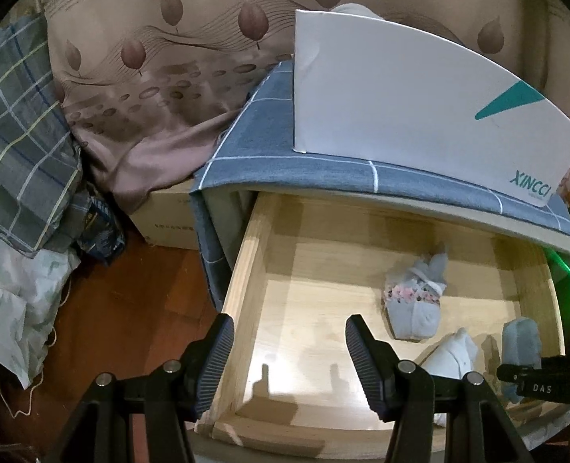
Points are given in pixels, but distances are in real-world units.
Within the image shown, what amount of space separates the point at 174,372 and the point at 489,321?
356 mm

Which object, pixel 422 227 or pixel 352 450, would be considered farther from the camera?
pixel 422 227

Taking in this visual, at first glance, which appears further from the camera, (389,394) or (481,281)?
(481,281)

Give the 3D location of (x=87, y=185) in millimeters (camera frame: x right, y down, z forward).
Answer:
(-594, -155, 554)

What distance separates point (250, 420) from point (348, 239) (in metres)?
0.238

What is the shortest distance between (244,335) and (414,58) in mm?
252

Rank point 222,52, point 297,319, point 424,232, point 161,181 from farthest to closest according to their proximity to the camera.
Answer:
point 161,181 → point 222,52 → point 424,232 → point 297,319

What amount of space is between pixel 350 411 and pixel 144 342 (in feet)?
1.802

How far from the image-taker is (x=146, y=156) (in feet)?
1.690

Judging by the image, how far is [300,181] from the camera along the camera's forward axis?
0.546 ft

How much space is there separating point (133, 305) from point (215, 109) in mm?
557

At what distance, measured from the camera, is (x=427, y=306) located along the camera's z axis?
216 mm

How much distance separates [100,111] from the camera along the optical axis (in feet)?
1.429

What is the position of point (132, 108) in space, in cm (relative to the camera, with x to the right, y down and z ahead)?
(-37.4, -31.2, 46.4)

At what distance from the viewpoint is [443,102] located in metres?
0.130

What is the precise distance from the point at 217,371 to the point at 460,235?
380 millimetres

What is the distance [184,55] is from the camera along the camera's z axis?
0.370 meters

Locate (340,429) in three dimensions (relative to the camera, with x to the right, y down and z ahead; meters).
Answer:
(0.053, 0.188, 0.174)

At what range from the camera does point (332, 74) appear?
137 mm

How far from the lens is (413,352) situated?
217 mm

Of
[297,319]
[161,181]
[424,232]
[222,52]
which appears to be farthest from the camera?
[161,181]

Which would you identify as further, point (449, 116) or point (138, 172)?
point (138, 172)

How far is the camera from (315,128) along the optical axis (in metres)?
0.172
